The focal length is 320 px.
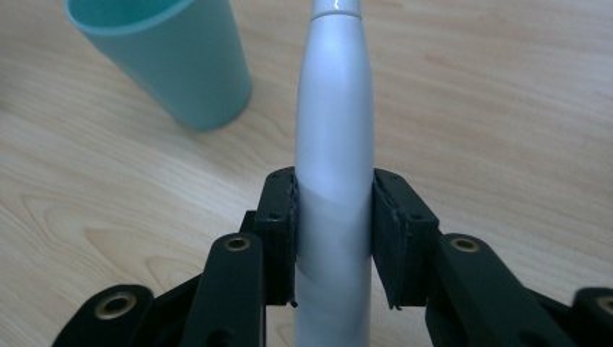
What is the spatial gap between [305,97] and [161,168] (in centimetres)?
18.2

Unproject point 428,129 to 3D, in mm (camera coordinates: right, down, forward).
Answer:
(86, -31, 219)

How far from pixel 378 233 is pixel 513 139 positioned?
170 millimetres

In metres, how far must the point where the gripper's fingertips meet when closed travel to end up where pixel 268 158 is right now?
0.12

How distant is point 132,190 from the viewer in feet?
0.76

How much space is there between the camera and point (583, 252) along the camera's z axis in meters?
0.17

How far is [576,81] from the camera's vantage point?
21.9 centimetres

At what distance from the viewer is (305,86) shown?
3.68 inches

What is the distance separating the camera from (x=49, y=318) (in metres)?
0.20

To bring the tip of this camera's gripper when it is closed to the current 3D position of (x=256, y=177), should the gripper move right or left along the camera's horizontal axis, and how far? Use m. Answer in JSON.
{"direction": "left", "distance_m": 0.044}

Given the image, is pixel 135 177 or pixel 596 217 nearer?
pixel 596 217

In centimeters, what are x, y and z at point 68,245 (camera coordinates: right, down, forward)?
(-16.7, 5.1, 22.0)

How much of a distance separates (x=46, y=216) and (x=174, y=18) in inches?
7.35

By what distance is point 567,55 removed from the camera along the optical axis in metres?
0.23

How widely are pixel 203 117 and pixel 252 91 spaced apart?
0.05 m

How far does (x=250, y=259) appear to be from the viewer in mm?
64

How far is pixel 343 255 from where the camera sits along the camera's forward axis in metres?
0.09

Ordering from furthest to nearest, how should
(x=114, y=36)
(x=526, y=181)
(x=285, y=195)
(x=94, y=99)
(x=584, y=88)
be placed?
(x=94, y=99) → (x=584, y=88) → (x=526, y=181) → (x=114, y=36) → (x=285, y=195)

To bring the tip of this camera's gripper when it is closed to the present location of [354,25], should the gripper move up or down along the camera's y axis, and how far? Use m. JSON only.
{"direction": "up", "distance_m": 0.051}

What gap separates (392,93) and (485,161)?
8.1 cm

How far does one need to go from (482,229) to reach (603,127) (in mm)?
109

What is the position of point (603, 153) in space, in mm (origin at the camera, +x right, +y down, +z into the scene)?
(185, -12, 195)

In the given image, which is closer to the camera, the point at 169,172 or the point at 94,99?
the point at 169,172

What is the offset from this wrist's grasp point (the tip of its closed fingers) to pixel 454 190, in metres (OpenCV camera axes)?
(0.085, 0.004, 0.086)

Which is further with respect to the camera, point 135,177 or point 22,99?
point 22,99

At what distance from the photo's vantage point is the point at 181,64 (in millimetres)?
178

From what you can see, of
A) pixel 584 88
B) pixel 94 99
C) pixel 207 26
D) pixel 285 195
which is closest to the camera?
pixel 285 195
